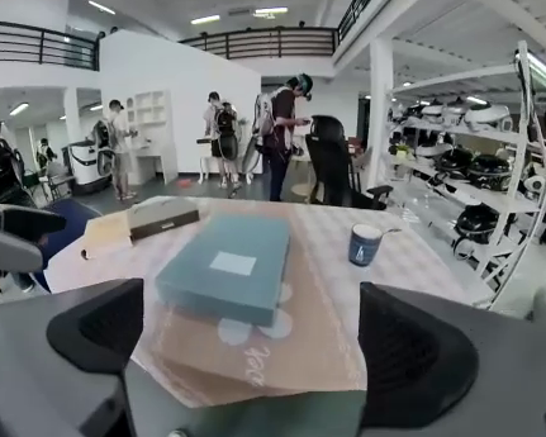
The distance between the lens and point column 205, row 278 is 0.35 meters.
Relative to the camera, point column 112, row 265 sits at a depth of 0.42 meters.
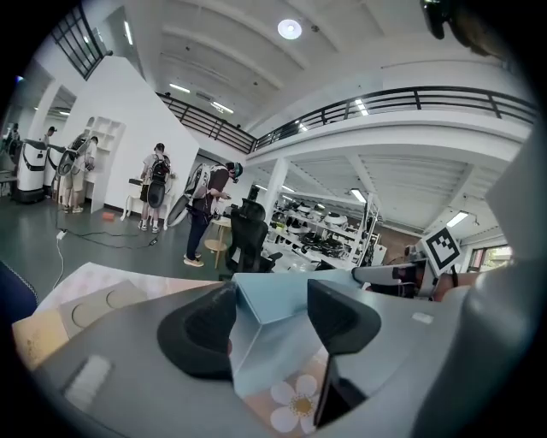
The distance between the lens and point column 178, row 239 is 2.18 meters.
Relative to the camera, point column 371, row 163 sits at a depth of 2.08 meters.
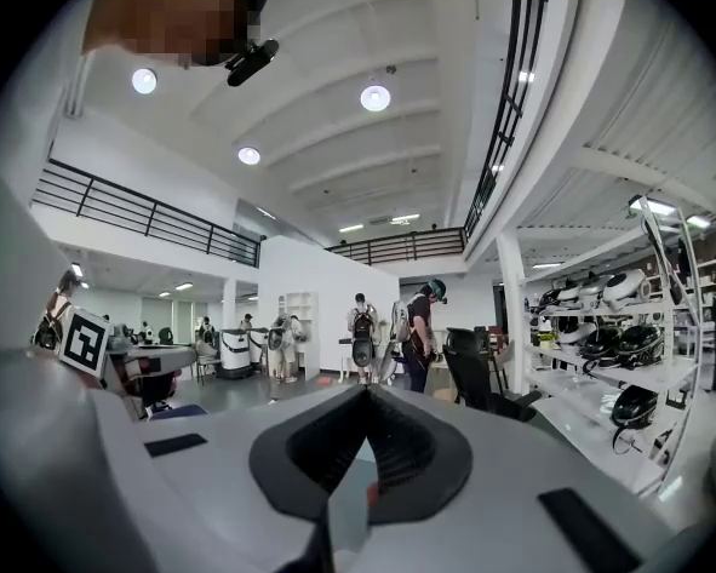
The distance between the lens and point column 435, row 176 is 5.66 meters.
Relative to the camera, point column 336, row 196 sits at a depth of 6.88 meters.
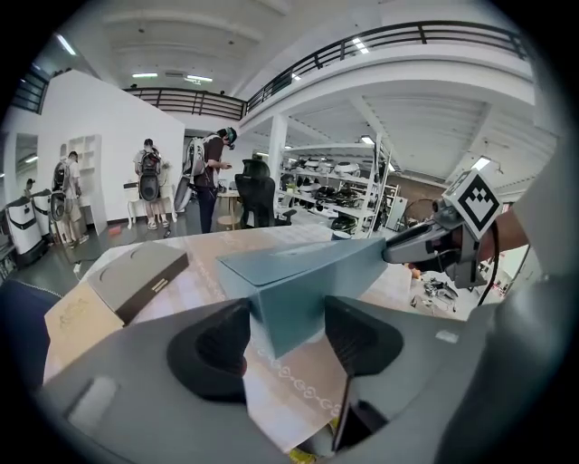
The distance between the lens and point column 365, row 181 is 1.43 meters.
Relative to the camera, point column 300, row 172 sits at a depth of 2.23 meters.
